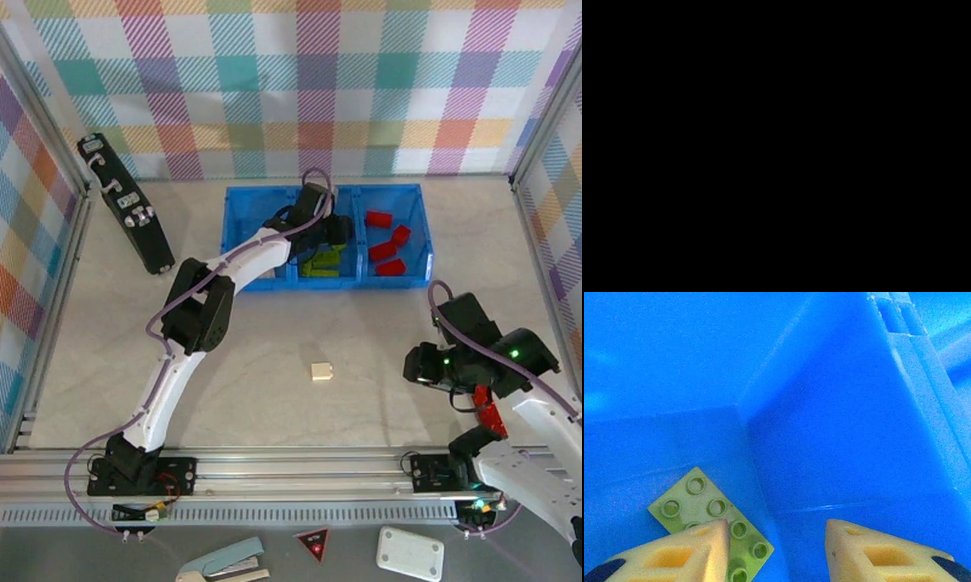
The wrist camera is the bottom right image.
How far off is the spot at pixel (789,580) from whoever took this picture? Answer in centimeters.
13.9
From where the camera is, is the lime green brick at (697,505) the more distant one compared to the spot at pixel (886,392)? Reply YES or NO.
YES.
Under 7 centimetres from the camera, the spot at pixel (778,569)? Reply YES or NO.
NO.
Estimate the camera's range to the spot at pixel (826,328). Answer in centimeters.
8.8
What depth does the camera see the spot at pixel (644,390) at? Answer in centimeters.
11.2
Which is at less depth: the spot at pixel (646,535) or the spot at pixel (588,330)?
spot at pixel (588,330)
